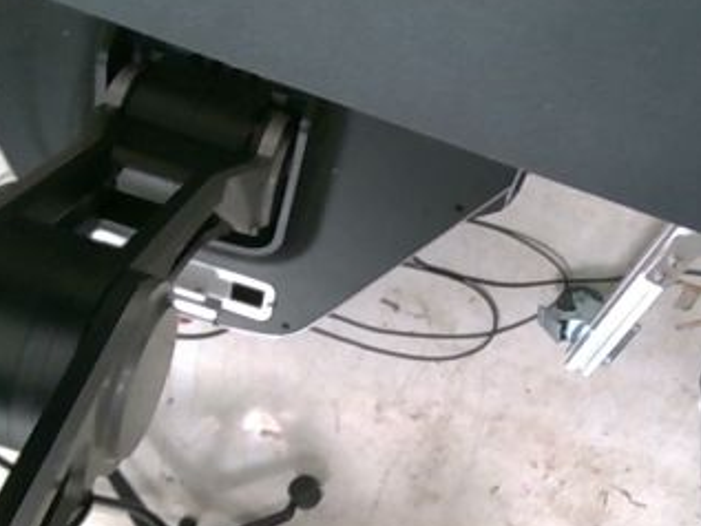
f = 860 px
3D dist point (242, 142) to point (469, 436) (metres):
1.01
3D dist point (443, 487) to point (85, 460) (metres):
1.42
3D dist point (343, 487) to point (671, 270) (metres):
0.96
